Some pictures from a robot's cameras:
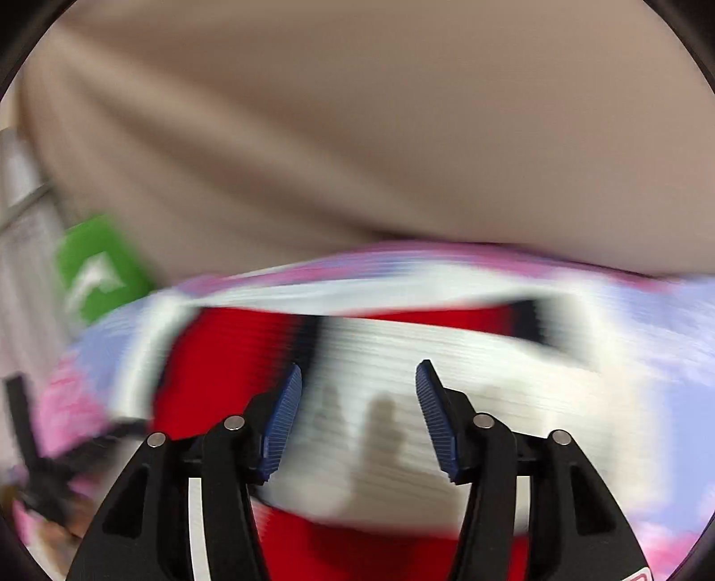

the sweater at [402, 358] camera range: 20.6 cm
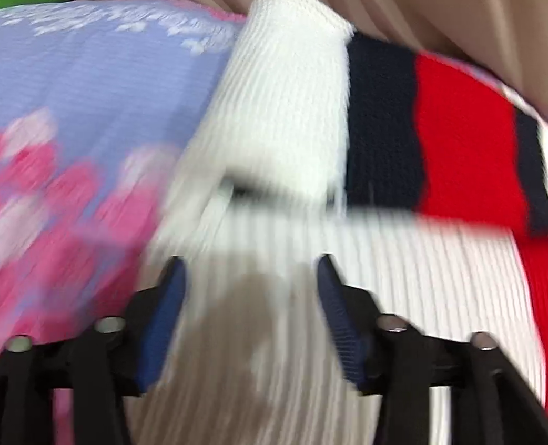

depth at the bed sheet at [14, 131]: 14.1 cm
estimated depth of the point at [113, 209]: 13.5 cm
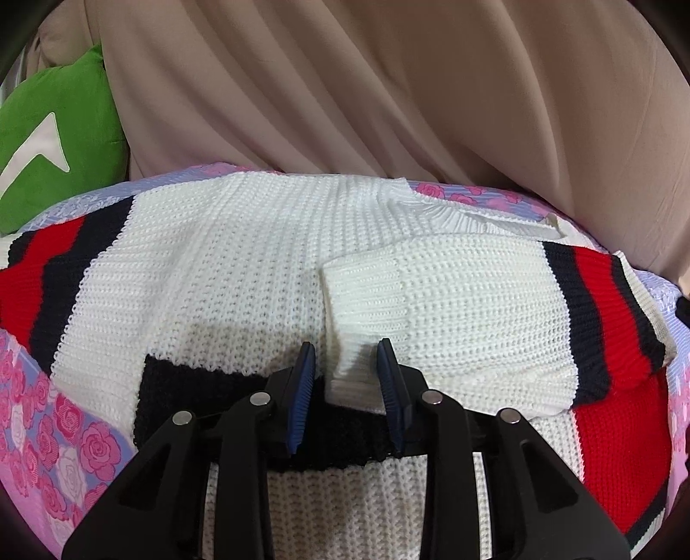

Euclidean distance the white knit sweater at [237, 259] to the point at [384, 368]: 9.8 cm
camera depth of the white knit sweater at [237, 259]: 14.1 cm
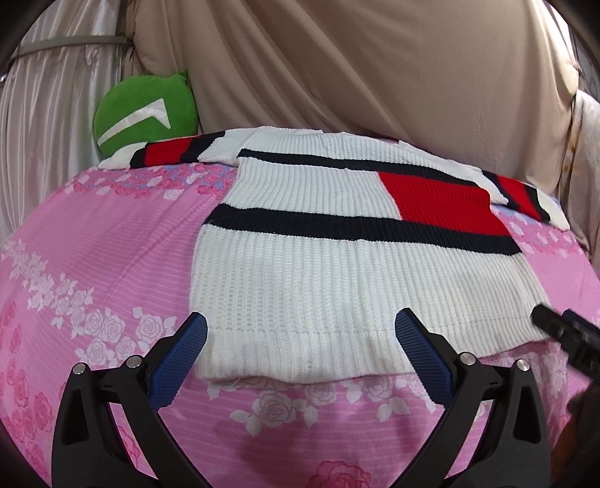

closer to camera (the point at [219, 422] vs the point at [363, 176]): The point at [219, 422]
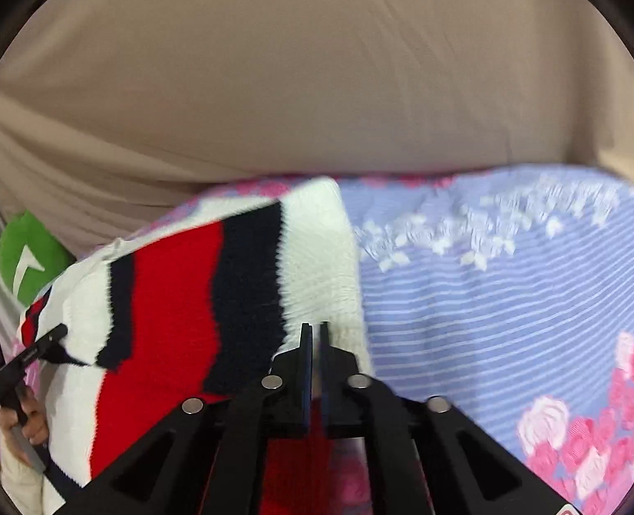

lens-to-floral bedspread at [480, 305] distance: 17.2 cm
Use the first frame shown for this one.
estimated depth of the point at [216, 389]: 21.3 cm
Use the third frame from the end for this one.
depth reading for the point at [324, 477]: 9.0 cm
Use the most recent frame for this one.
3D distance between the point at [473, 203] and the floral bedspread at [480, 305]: 10.3 cm
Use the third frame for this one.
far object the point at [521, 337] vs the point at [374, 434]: The point at [521, 337]
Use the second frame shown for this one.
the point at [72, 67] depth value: 16.9 cm
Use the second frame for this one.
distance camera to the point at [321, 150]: 15.6 cm
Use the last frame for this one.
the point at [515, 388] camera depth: 12.6 cm
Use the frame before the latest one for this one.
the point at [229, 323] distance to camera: 14.5 cm
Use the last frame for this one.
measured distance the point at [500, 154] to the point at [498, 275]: 17.3 cm
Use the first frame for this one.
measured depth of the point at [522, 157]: 15.0 cm
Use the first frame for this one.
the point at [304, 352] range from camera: 22.4 cm
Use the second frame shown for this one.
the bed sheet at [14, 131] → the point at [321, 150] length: 17.8 cm
